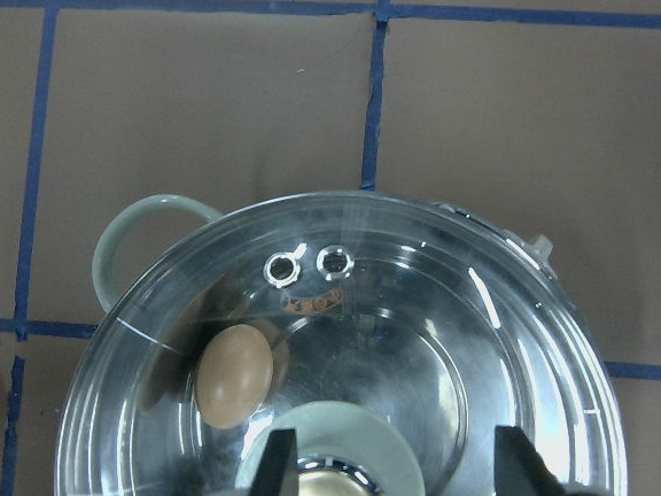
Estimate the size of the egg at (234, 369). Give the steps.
Actual span: about 5.5 cm
Edge pixels: (234, 326), (234, 426)
Span in pixels = 426 - 326 = 100 px
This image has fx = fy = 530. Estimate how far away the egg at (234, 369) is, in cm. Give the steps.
Distance from the camera = focal length * actual span / span in pixels = 530 * 5.5 / 100 = 29.1 cm
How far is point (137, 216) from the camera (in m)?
0.258
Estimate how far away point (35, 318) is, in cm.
38.2
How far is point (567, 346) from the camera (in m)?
0.237
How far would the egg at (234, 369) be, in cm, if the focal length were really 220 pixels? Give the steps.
Distance from the camera = focal length * actual span / span in pixels = 220 * 5.5 / 100 = 12.1 cm
